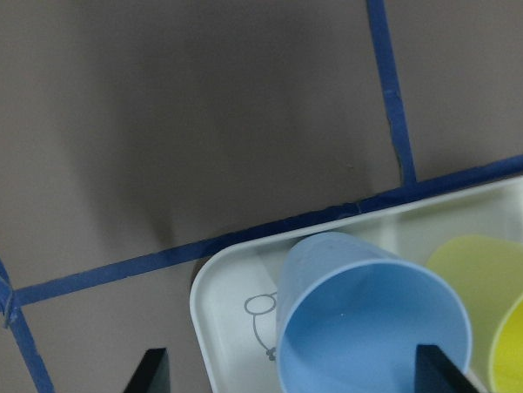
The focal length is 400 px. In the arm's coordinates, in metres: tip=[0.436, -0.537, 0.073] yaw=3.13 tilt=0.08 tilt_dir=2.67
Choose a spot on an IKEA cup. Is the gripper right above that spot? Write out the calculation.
IKEA cup: pixel (368, 335)
Going straight down, the gripper lands at: (287, 349)
Error right in the picture ≈ 0.046 m
Error up in the picture ≈ -0.012 m, after correcting for the viewing angle (in raw pixels, the point is above the landing spot)
Picture right, in the arm's axes = (cos(yaw), sin(yaw)) = (cos(3.13), sin(3.13)) = (-1.000, 0.012)
Picture up, in the arm's axes = (-sin(yaw), cos(yaw)) = (-0.012, -1.000)
Move = error right × picture right + error up × picture up = 0.046 × (-1.000, 0.012) + (-0.012) × (-0.012, -1.000) = (-0.046, 0.013) m
Target = tip + move = (0.436, -0.537) + (-0.046, 0.013) = (0.390, -0.524) m
Length of the move = √((-0.046)² + 0.013²) = 0.048 m
Lined up (within 0.02 m)? 0.048 ≥ 0.02, so no
